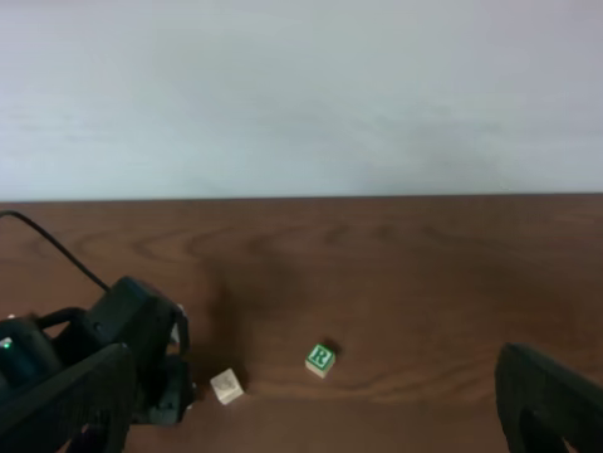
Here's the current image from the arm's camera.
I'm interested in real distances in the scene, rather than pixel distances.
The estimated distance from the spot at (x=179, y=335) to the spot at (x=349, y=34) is 437 mm.
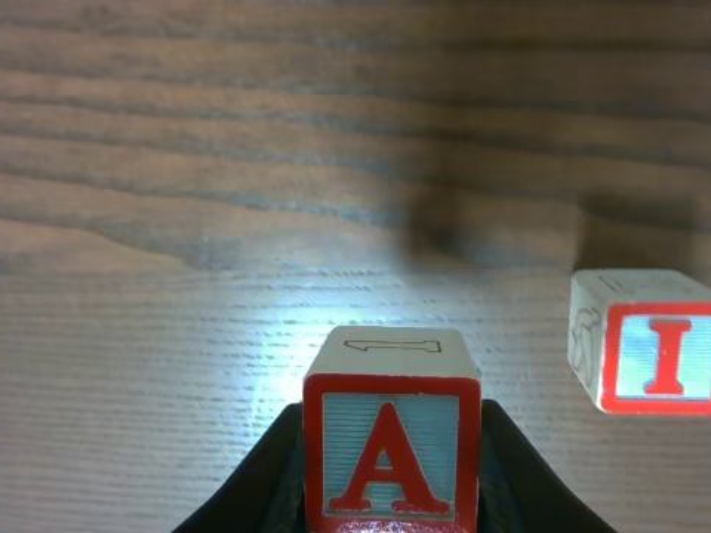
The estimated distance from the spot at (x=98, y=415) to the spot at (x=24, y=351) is 35 mm.
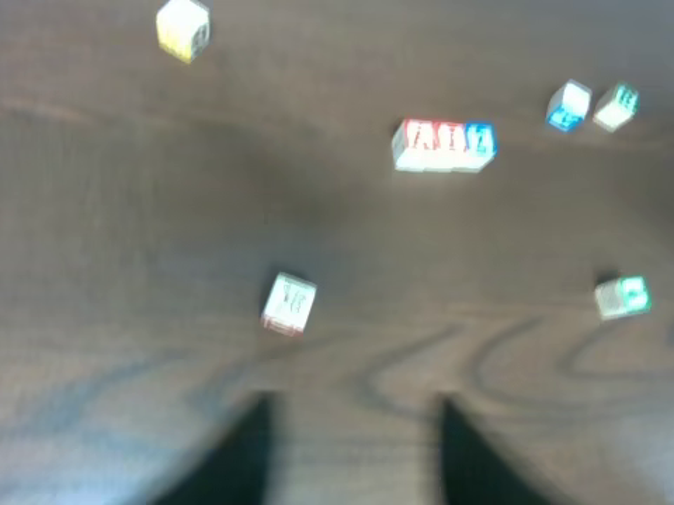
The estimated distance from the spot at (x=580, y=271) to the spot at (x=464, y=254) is 127 mm.
